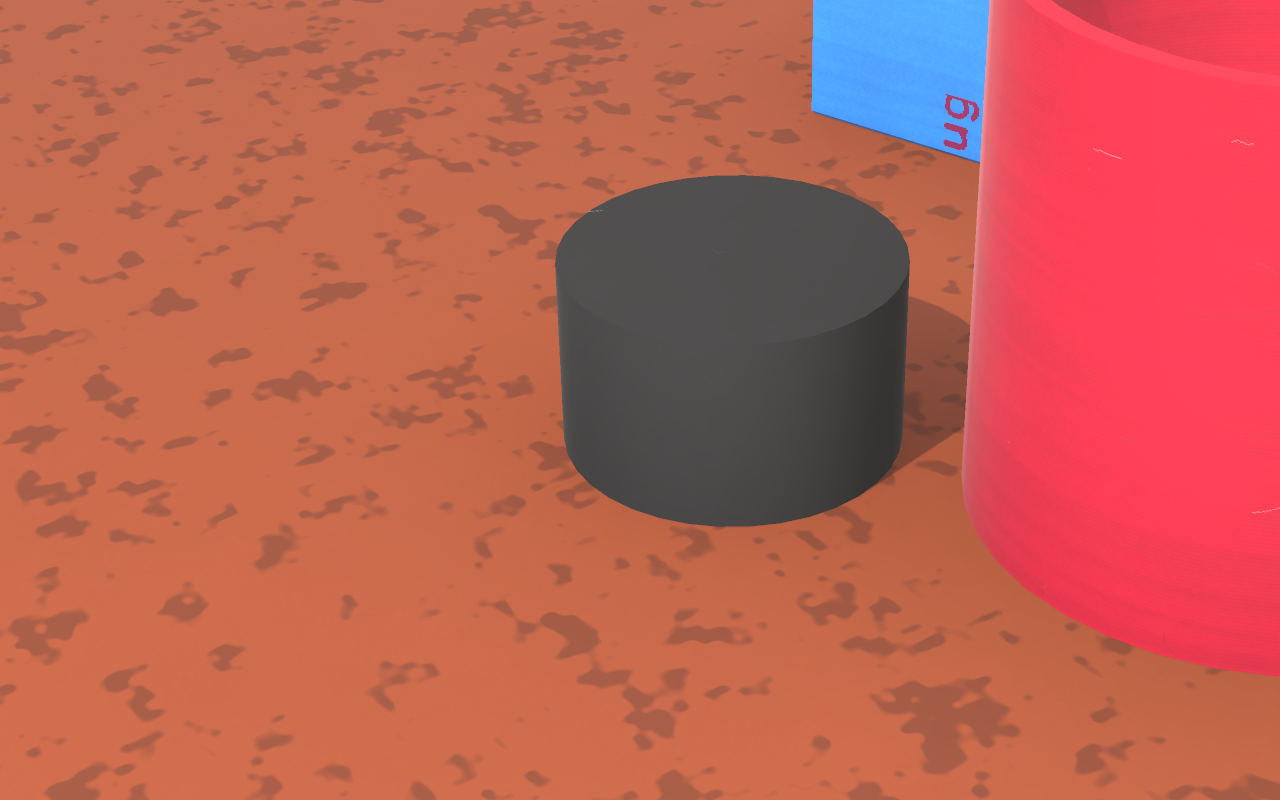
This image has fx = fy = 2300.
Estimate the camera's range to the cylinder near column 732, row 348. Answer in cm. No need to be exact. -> 31
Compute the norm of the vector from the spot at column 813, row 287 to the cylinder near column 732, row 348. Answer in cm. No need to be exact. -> 2
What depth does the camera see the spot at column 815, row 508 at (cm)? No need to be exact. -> 32
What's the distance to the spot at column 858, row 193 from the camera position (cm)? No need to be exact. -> 41
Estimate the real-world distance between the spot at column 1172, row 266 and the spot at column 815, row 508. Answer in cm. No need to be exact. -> 7
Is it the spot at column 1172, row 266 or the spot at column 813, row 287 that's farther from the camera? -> spot at column 813, row 287
